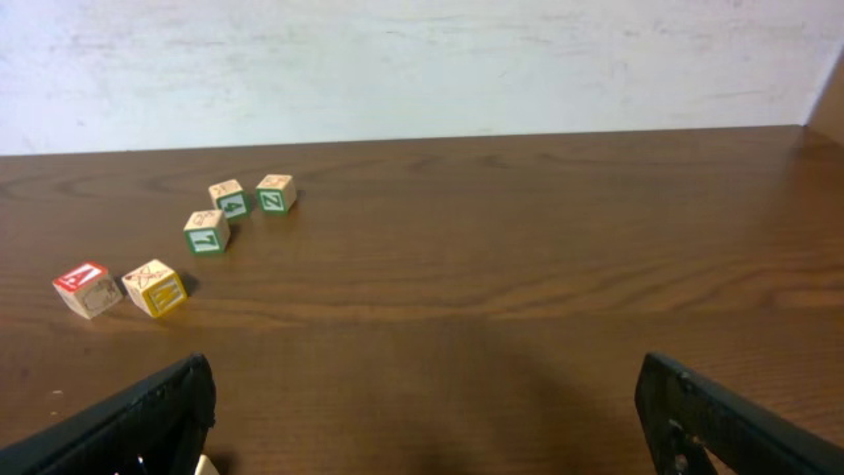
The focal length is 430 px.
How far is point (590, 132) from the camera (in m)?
0.610
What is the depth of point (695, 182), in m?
0.485
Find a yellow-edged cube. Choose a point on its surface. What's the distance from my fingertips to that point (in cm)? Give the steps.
Where the fingertips would meet: pixel (417, 392), depth ≈ 9.5 cm
Yellow-edged cube: pixel (156, 286), depth ≈ 33.2 cm
Forward = object depth − fingertip depth = 33.2 − 9.5 = 23.7 cm
Right of the fingertips ≈ -20.4 cm
Down from the fingertips ≈ 0.5 cm
Total distance = √(forward² + right² + down²) = √(23.7² + (-20.4)² + 0.5²) = 31.3 cm
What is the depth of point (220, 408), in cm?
27.1
